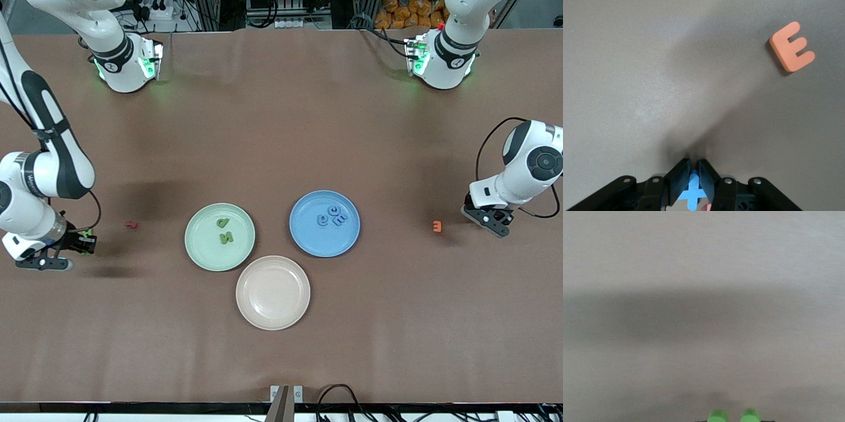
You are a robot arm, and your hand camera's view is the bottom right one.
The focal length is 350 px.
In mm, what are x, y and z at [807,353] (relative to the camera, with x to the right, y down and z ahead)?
(58, 21, 191)

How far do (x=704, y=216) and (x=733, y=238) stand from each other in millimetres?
20

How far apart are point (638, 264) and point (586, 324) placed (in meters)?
0.045

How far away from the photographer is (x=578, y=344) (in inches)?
8.19

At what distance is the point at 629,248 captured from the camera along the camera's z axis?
0.653ft

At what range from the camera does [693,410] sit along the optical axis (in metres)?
0.203

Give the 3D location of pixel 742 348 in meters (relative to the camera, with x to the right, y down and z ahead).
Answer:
(0.022, 0.018, 0.196)

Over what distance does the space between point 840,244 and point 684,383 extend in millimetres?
116

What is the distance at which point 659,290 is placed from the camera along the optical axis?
199 mm

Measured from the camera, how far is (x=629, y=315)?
0.203 m

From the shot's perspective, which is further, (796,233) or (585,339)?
(585,339)

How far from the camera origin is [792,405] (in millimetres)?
195

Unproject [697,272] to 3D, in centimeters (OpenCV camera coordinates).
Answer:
(-0.3, -2.4, 19.5)

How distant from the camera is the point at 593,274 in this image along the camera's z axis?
0.203 metres

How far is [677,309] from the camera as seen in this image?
19.9cm

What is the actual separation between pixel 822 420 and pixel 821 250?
9.7 cm

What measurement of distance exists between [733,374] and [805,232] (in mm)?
89

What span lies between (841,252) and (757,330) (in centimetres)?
6.3

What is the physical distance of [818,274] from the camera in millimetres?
186
